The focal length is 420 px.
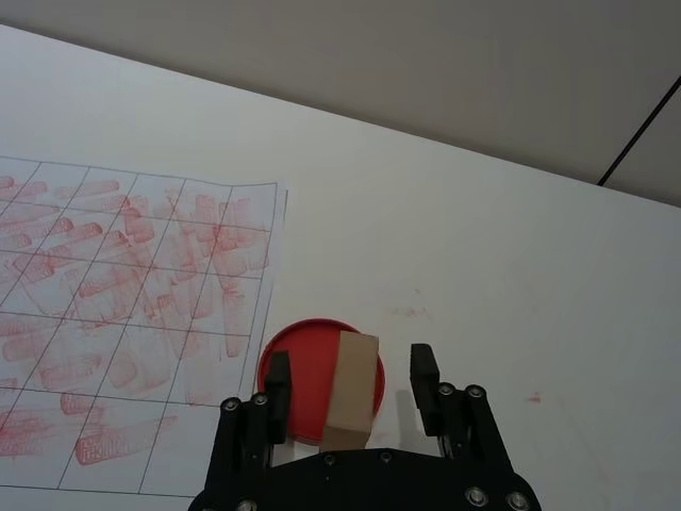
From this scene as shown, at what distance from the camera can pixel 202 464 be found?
6.88 inches

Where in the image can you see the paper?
(116,286)

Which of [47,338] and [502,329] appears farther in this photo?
[502,329]

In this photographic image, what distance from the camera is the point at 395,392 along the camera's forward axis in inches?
8.32

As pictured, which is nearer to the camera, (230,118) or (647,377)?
(647,377)

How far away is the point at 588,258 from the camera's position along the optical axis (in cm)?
29.4

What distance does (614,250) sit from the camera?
0.992ft

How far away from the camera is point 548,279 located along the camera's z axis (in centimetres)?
27.7

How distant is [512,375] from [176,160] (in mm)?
253

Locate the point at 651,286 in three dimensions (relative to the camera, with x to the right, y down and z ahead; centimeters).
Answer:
(21.5, 2.1, 28.7)

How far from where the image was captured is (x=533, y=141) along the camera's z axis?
0.365 m

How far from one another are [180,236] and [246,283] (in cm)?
5.2

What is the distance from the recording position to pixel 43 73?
322mm

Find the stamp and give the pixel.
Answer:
[352, 390]

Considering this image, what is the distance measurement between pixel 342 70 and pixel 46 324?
10.91 inches

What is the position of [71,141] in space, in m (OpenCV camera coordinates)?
(-0.185, -0.079, 0.283)

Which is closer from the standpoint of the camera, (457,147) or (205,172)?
(205,172)

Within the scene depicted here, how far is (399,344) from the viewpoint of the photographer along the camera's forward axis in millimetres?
229

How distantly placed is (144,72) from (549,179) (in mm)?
345
